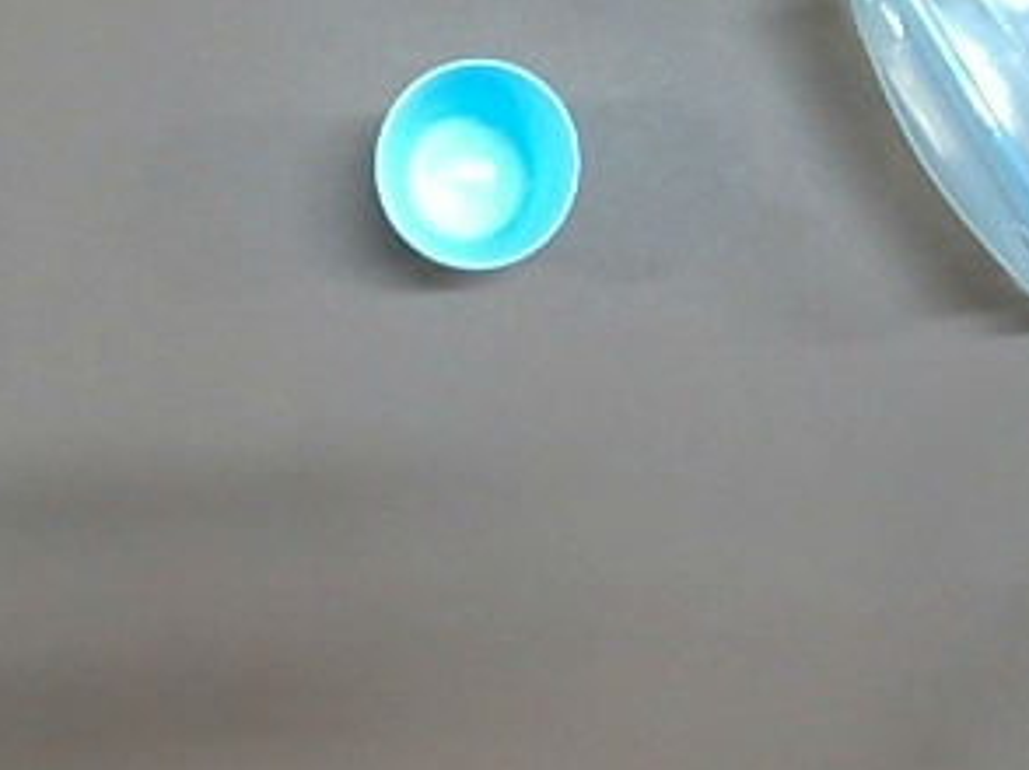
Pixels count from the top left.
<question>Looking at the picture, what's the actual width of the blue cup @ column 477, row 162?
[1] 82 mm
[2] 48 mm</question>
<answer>1</answer>
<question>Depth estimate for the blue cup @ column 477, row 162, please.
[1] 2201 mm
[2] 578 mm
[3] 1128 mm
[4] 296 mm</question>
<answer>2</answer>
